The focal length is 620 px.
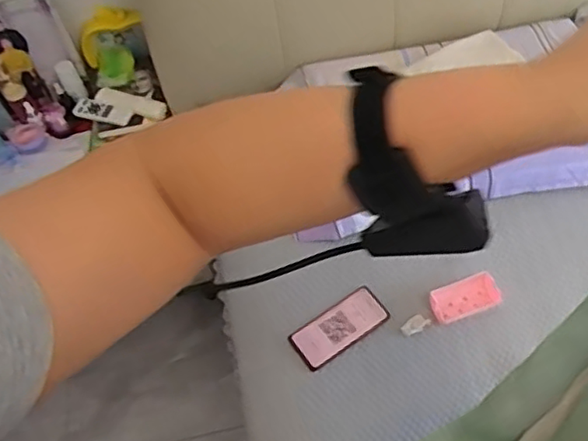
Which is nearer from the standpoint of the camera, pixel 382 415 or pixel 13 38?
pixel 382 415

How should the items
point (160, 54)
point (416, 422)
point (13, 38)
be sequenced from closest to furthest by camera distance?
1. point (416, 422)
2. point (13, 38)
3. point (160, 54)

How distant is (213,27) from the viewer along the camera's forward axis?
4.051 ft

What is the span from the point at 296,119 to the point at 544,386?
47.8 centimetres

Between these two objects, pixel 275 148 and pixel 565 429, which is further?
pixel 565 429

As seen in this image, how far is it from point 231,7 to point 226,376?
864 millimetres

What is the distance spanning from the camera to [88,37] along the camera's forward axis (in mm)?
1261

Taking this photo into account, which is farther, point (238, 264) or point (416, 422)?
point (238, 264)

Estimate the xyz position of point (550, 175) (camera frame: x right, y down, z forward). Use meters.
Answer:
(0.474, -0.083, 1.111)

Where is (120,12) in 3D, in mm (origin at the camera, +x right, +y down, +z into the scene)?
(-324, -392, 1219)

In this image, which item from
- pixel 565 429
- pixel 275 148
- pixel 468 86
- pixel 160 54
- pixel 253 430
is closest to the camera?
pixel 468 86

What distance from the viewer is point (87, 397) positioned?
154.7cm

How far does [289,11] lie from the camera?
1203mm

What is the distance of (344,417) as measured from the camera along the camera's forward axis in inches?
37.03

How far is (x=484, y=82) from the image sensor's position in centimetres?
27.0

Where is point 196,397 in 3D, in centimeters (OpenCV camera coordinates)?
(-23.8, 43.9, 156.3)

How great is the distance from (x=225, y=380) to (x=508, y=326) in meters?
0.820

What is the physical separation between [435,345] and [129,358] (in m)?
0.855

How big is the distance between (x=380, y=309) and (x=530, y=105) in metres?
0.784

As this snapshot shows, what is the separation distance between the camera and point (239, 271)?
3.641 feet

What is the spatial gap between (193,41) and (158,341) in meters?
0.718

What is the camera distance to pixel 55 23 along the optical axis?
1.212 metres

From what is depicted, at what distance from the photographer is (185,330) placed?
1543 mm
